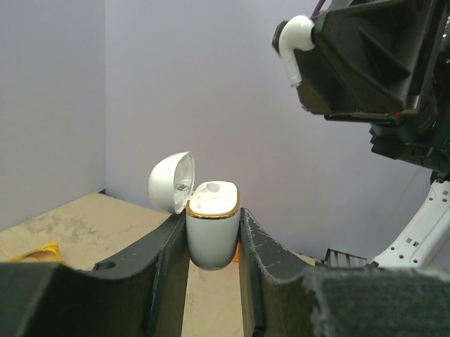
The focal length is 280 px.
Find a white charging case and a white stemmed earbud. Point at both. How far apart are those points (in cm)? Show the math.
White charging case: at (213, 205), depth ~ 11.4 cm
White stemmed earbud: at (296, 36), depth ~ 12.6 cm
Difference in the image plane ~ 8.5 cm
Depth difference = 12.6 - 11.4 = 1.2 cm
Straight-line distance = sqrt(difference in the image plane**2 + depth difference**2) = sqrt(8.5**2 + 1.2**2) = 8.6 cm
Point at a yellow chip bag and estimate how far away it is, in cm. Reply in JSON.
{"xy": [49, 253], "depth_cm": 51.8}
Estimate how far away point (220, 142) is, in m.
0.753
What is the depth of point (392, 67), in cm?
15.6
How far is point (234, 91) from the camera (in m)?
0.702
